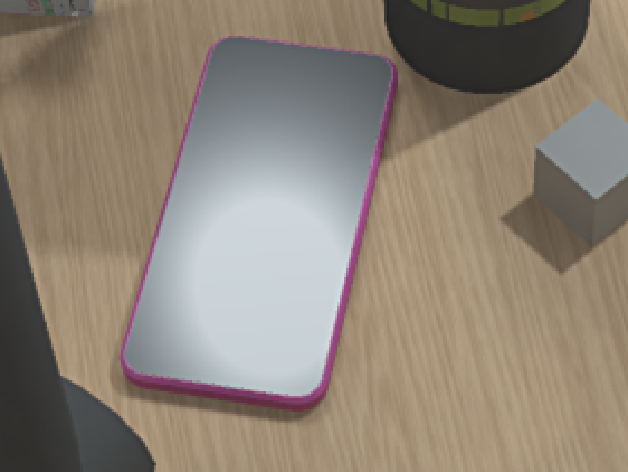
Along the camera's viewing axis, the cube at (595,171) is 72.6 centimeters out.
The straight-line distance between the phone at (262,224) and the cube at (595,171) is 11.5 centimeters.
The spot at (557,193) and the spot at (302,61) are 10.9 centimeters apart.
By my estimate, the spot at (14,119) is 78.8 centimeters from the camera.
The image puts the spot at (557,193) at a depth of 74.2 centimeters.
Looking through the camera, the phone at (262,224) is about 74.8 centimeters away.
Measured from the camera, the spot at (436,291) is 73.9 centimeters away.
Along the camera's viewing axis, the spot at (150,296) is 73.5 centimeters out.
